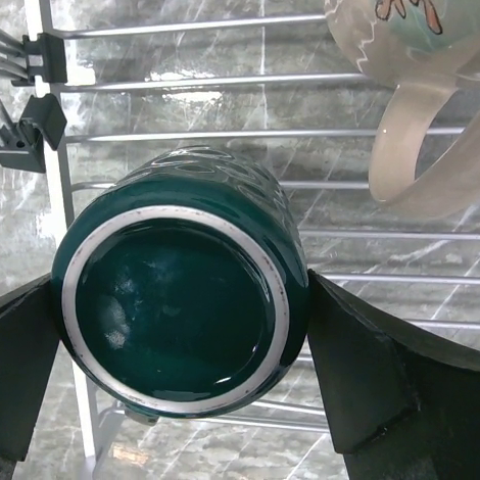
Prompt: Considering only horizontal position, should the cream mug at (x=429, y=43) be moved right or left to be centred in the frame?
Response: left

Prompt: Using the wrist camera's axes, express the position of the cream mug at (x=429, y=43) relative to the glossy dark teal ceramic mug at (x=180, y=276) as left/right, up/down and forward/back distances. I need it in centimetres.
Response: right 6.6 cm / up 6.2 cm / back 1.1 cm

